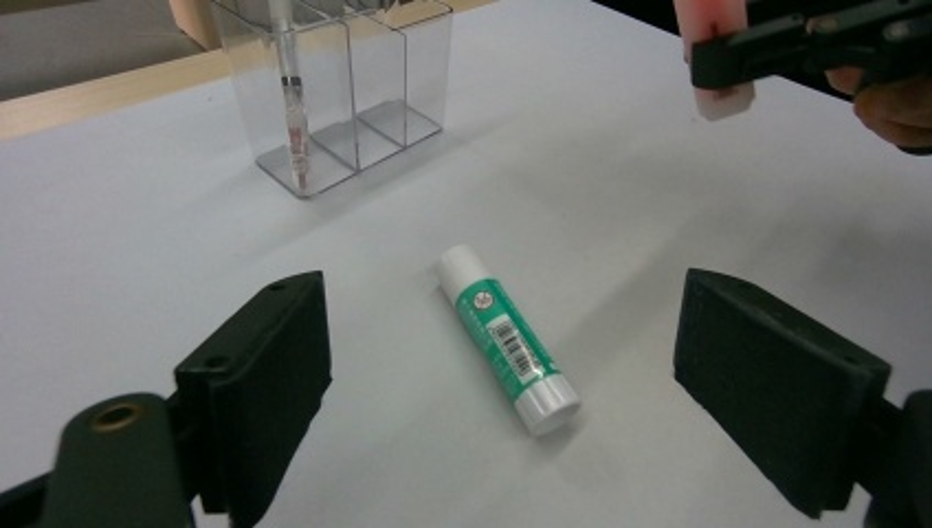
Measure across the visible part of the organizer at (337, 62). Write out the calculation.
Actual size ≈ 13.3 cm
Opposite edges: (238, 99), (445, 99)
Size in pixels = 445 − 238 = 207 px
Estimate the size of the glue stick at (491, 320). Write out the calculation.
Actual size ≈ 9.6 cm
Opposite edges: (447, 253), (560, 423)
Size in pixels = √((560 − 447)² + (423 − 253)²) = 204 px
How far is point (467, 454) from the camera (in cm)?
19.5
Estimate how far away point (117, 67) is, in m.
1.686
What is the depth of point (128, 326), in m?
0.220
